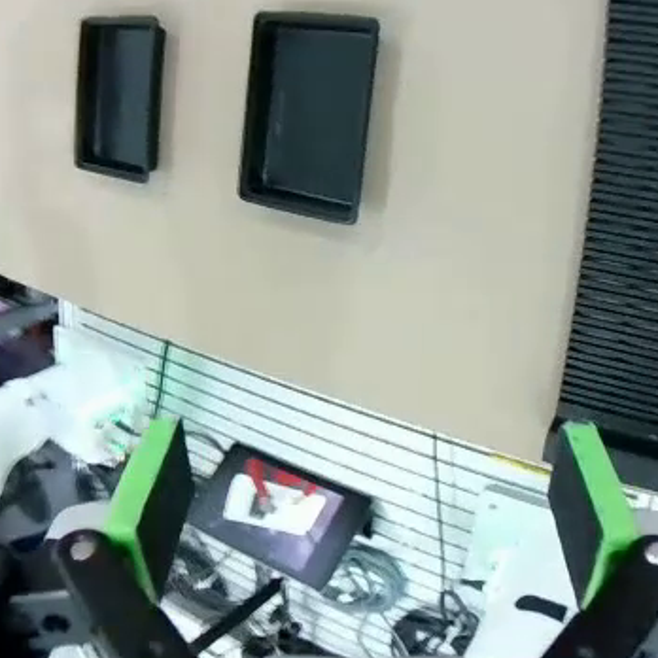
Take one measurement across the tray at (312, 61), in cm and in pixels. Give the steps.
Real span ≈ 19.1 cm
Edges: (298, 212), (318, 13)
Span in the image = √((318 − 298)² + (212 − 13)²) = 200 px
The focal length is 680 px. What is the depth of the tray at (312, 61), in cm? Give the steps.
Distance = focal length × real span / span in the image = 680 × 19.1 / 200 = 64.9 cm
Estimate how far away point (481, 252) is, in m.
0.60
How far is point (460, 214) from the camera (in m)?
0.60
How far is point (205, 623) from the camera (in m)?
1.11
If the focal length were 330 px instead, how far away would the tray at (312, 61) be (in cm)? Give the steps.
Distance = focal length × real span / span in the image = 330 × 19.1 / 200 = 31.5 cm
